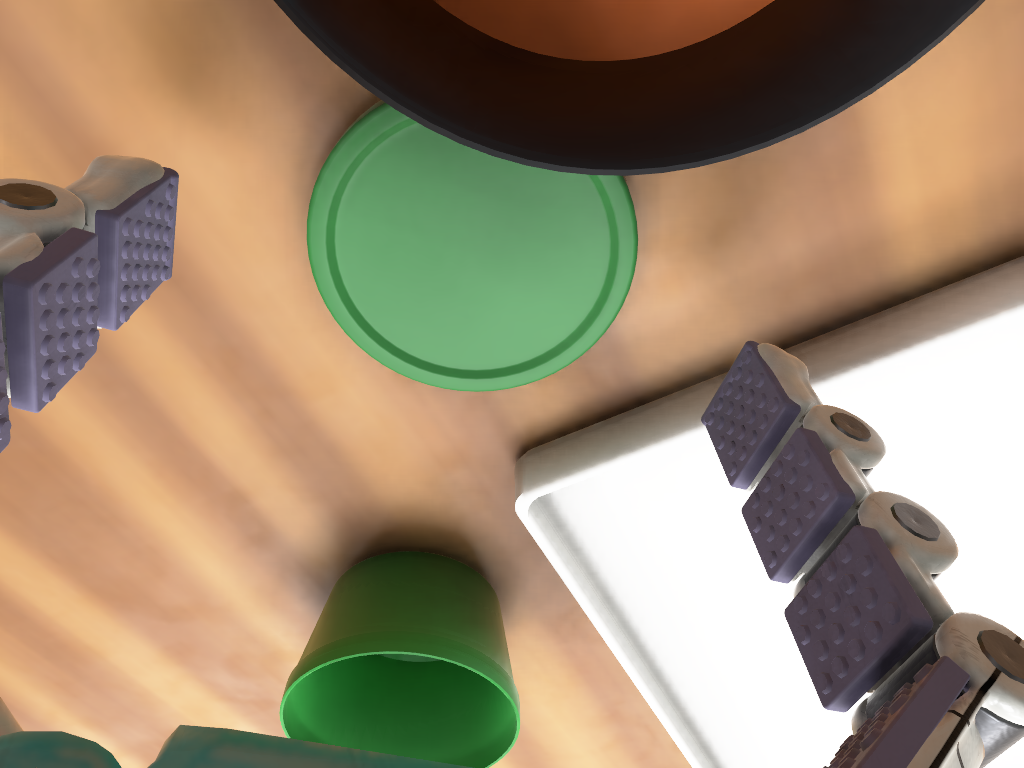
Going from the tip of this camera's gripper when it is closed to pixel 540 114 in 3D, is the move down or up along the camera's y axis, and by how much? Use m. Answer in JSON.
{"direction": "up", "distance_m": 0.038}

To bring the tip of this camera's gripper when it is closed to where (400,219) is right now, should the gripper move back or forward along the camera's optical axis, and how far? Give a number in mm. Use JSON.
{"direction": "forward", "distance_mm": 31}

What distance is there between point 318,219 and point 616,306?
79mm

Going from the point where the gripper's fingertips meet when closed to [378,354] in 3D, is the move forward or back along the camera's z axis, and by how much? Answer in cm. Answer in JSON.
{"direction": "forward", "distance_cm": 5.1}

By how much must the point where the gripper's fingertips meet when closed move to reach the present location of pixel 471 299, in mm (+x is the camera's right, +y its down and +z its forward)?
(-2, -7, 44)

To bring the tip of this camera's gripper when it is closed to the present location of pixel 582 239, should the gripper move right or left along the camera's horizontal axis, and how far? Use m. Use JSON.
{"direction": "right", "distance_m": 0.027}

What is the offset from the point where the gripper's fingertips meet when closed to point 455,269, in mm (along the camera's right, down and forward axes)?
(-6, -14, 39)

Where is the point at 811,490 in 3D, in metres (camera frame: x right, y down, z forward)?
(0.050, 0.018, 0.121)

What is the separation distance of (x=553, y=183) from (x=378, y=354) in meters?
0.067

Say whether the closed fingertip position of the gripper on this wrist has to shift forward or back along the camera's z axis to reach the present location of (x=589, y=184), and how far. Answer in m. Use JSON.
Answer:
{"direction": "forward", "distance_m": 0.026}

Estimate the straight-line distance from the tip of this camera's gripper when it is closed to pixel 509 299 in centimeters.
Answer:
4.5

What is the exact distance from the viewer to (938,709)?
0.271 ft

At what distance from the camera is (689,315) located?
0.668 ft

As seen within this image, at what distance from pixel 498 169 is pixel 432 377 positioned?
0.062 metres

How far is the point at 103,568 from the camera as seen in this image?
10.26 inches

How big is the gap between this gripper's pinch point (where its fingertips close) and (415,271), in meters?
0.044

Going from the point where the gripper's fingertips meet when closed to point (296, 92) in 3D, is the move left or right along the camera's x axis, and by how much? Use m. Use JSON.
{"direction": "left", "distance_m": 0.042}

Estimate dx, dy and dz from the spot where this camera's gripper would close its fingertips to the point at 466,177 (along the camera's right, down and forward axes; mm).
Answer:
(-2, -34, 25)

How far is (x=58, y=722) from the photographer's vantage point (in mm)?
316

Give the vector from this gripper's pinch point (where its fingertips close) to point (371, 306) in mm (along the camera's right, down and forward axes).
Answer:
(-29, -5, 44)
